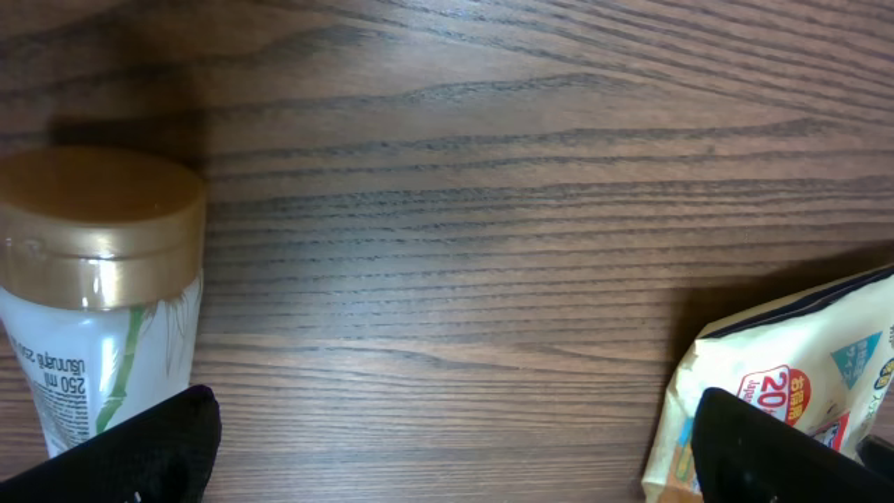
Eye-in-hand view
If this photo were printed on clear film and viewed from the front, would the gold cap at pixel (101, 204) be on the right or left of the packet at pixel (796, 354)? Left
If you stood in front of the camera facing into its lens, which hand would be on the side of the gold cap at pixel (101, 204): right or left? Right
